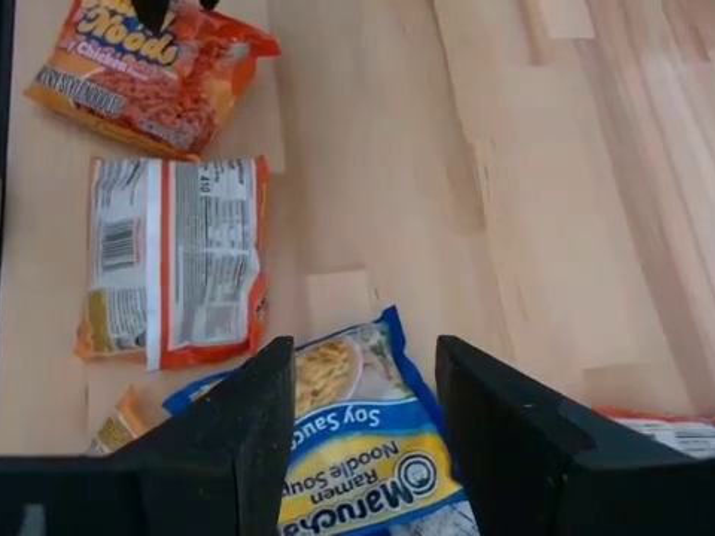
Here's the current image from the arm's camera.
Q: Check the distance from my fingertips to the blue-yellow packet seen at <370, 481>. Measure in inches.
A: 6.9 inches
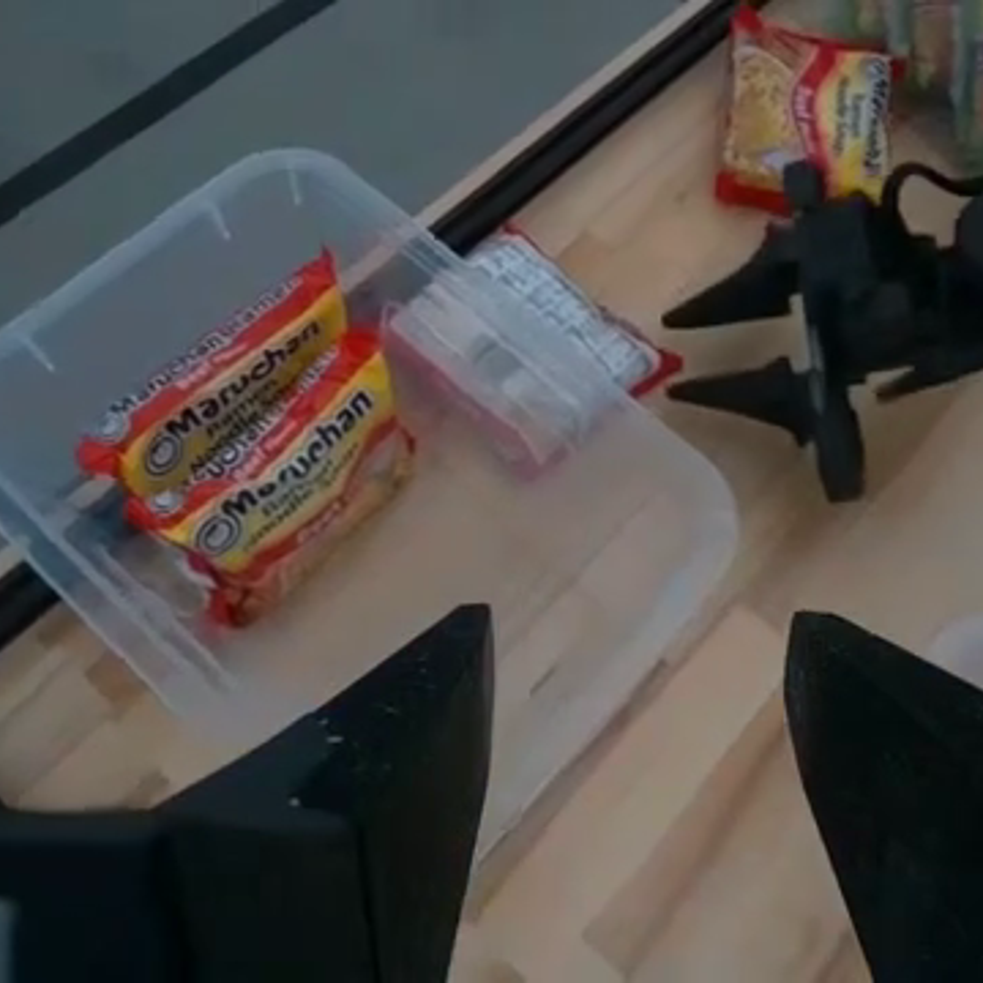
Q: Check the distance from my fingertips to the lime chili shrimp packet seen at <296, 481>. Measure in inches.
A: 11.5 inches
